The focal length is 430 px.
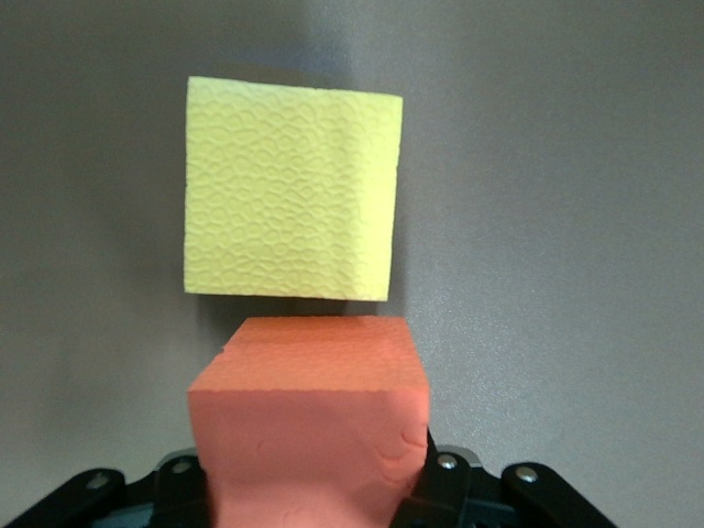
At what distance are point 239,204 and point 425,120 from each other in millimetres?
102

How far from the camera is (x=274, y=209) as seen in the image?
11.8 centimetres

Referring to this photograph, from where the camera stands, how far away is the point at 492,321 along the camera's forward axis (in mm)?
194

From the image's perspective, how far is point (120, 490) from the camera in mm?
105

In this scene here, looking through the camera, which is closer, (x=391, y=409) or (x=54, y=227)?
(x=391, y=409)

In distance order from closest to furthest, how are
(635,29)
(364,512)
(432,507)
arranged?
(432,507) → (364,512) → (635,29)

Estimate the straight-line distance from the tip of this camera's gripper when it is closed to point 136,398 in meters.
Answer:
0.095

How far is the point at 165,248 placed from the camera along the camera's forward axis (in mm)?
187

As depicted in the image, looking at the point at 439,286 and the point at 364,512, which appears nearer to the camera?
the point at 364,512

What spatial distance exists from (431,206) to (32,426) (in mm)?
209

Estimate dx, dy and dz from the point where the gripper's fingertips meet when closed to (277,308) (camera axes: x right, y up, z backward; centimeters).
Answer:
(-2.3, 4.1, -2.6)

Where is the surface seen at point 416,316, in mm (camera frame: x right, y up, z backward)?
(28, -23, -194)

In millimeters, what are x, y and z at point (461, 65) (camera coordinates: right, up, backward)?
(46, 86, -181)

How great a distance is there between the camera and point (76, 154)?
183mm

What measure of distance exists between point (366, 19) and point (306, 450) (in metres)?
0.168

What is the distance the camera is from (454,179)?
7.34 inches

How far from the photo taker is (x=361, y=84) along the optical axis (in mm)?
181

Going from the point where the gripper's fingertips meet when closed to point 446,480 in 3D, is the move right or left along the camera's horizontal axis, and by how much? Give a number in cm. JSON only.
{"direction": "right", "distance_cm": 3.4}

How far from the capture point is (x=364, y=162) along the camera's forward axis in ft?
0.390

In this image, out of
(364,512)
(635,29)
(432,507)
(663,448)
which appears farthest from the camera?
(663,448)

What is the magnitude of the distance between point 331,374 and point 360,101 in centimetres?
7.4

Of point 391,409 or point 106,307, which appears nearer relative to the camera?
point 391,409

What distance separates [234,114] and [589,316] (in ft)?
0.566

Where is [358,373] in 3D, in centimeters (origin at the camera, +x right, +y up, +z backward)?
(0.1, -2.9, -11.5)

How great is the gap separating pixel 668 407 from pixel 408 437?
0.164 metres

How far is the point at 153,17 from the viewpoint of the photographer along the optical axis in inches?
7.03

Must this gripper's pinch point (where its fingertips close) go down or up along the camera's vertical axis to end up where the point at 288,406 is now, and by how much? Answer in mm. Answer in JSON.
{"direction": "up", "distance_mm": 25}
